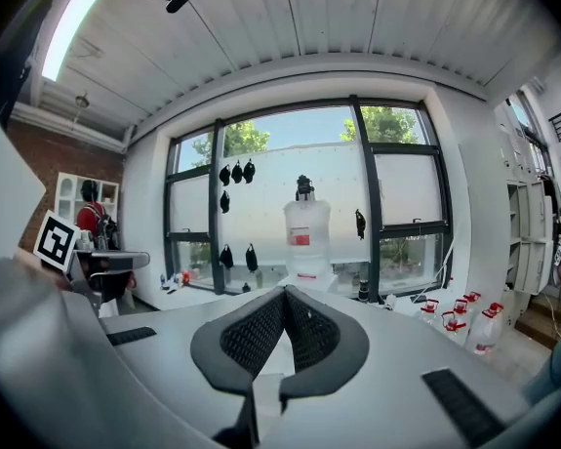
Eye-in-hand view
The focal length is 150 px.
**Depth to the bottle @ (306, 234), please. (Unit: m)**
0.78 metres.

**Depth to point (388, 241), please. (Unit: m)**
1.23 metres.

**Depth to point (301, 143), please. (Unit: m)**
1.43 metres.

**Depth to point (381, 135), please. (Unit: m)**
1.22 metres.

**Depth to point (330, 86), please. (Unit: m)**
1.12 metres.

**Depth to point (338, 239), please. (Unit: m)**
1.36 metres.

